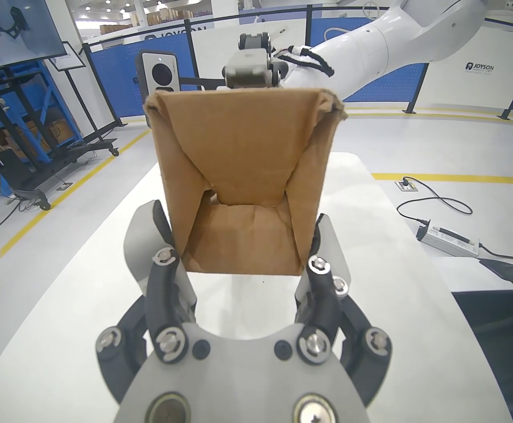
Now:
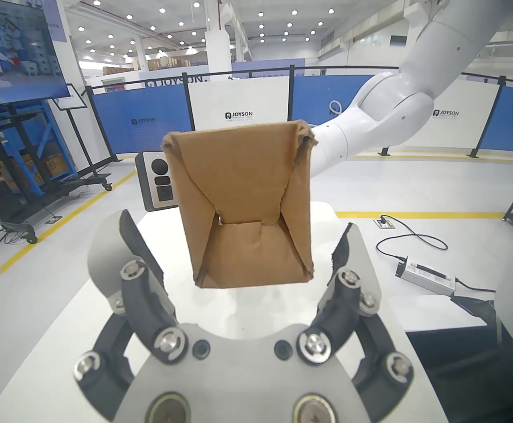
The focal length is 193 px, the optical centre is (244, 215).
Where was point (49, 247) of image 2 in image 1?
[61, 213]
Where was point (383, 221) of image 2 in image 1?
[405, 183]
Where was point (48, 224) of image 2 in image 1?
[59, 190]
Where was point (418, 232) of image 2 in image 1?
[442, 195]
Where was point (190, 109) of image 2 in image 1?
[195, 62]
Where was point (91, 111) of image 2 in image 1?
[91, 71]
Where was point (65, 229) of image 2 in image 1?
[76, 195]
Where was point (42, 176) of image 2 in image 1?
[48, 143]
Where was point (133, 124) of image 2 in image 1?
[134, 84]
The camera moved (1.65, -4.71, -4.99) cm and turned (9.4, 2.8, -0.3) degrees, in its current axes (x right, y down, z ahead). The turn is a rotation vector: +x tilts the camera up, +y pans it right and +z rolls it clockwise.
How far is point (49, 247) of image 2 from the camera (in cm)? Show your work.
In image 1: (61, 213)
Lens distortion: too large to triangulate
Depth: about 140.6 cm
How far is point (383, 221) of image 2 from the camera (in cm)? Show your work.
In image 1: (405, 183)
Lens distortion: too large to triangulate
Depth: about 148.8 cm
